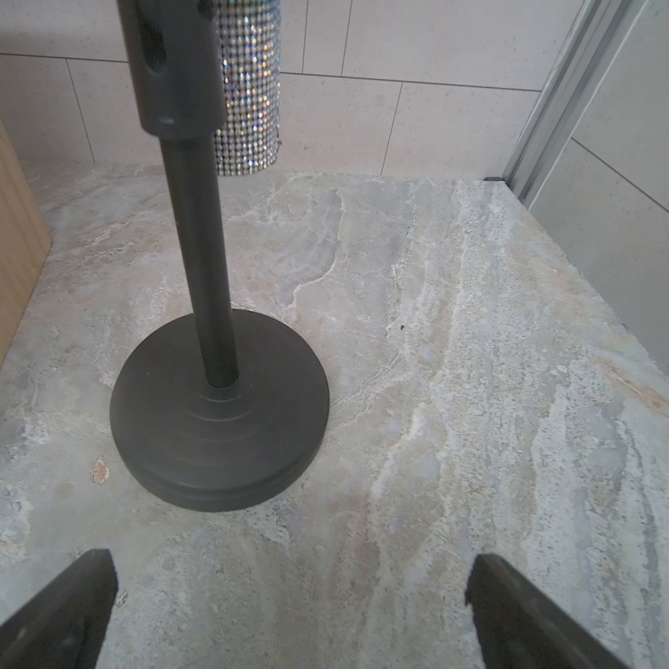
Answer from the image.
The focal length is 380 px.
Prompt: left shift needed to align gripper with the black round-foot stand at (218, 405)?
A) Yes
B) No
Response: A)

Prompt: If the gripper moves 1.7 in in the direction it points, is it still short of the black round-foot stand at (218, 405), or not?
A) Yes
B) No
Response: A)

